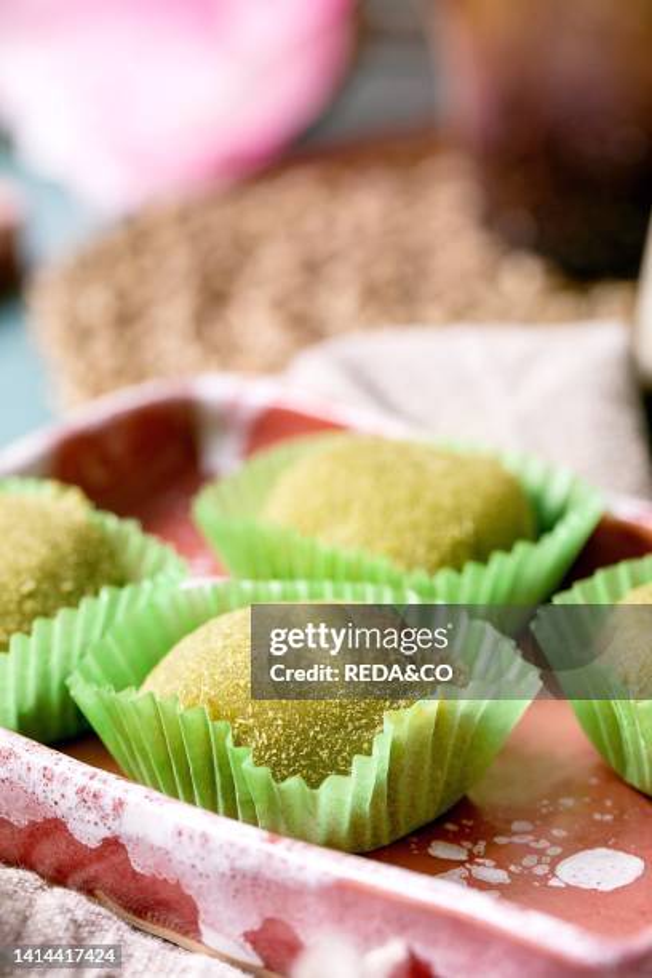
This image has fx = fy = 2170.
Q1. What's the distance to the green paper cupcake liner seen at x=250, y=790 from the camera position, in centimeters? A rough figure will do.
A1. It's 31 cm away.

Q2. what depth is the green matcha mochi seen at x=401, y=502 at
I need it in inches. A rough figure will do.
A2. Roughly 15 in from the viewpoint.

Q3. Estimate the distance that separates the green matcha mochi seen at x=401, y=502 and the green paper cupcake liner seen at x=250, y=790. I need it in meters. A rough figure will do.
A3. The distance is about 0.08 m.

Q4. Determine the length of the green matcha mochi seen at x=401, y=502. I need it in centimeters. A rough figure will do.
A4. About 5 cm.

